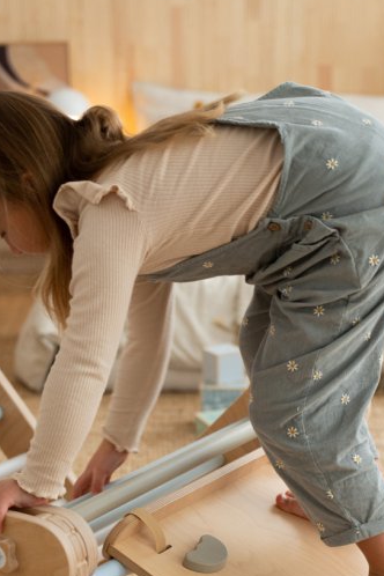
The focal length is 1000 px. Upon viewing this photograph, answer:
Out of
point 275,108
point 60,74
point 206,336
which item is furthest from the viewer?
point 60,74

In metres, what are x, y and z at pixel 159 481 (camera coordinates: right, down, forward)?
(-0.04, 0.26, 1.33)

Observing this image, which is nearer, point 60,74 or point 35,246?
point 35,246

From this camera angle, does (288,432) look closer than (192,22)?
Yes

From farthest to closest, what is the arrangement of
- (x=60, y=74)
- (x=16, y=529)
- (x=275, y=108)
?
(x=60, y=74) > (x=275, y=108) > (x=16, y=529)

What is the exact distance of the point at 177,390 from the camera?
272 cm

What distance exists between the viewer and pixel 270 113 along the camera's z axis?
1.23 meters

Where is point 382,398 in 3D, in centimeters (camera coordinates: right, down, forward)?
(50, 29, 263)

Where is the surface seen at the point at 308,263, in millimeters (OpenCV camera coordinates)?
(137, -29, 1182)

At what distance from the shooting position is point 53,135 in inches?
46.0

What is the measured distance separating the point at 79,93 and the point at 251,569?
2778mm

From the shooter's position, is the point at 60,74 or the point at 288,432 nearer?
the point at 288,432

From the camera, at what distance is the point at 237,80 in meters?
4.01

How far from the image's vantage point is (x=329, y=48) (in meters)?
3.98

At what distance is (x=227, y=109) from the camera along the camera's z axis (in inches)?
50.1

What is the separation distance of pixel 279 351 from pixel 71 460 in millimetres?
279

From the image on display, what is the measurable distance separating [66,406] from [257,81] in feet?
10.3

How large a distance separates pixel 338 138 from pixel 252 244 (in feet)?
0.53

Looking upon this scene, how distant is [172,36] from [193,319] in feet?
5.49

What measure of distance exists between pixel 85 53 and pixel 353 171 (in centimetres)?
295

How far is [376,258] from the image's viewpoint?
1169mm

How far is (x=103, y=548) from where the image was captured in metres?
1.20

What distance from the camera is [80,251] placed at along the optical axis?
1.09m
